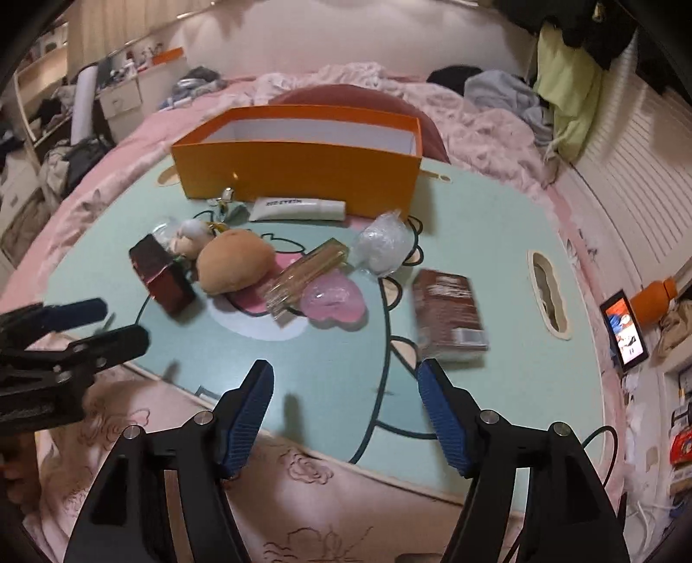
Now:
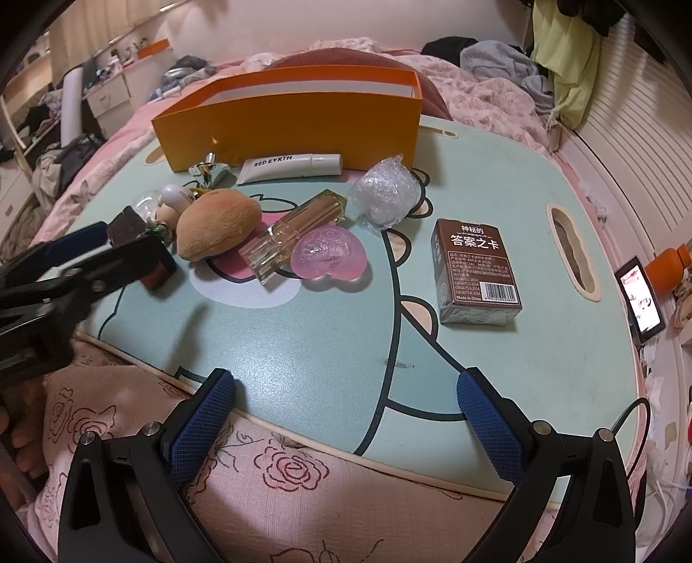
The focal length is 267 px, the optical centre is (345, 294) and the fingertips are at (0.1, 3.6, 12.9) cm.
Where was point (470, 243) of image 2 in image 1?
[446, 293]
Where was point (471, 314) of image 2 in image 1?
[447, 353]
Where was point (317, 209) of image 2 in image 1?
[323, 257]
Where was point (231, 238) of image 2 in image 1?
[249, 278]
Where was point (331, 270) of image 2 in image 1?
[334, 312]
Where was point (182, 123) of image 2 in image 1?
[199, 155]
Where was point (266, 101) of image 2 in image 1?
[278, 146]
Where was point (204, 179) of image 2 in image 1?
[220, 211]
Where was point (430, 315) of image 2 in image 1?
[414, 352]
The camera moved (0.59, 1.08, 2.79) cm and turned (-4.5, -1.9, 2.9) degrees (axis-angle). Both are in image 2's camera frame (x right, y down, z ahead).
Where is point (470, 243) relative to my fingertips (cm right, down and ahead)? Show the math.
Match in image 1: (446, 293)
Lens distortion: too large to triangulate
Estimated depth: about 12.9 cm
Right of the camera: about 6.6 cm
Down from the camera: about -2.7 cm
Offset = (right, down, depth) - fingertips = (6.6, -2.7, 12.9) - (0.1, 3.6, 12.9) = (6.5, -6.3, 0.0) cm
Between the fingers? no
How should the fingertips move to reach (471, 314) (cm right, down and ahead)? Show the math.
Match in image 1: (447, 353)
Lens distortion: too large to triangulate
Estimated depth: about 11.8 cm
Right of the camera: about 6.1 cm
Down from the camera: about 1.0 cm
Offset = (right, down, depth) - fingertips = (6.1, 1.0, 11.8) - (0.1, 3.6, 12.9) = (6.0, -2.6, -1.1) cm
Between the fingers? no
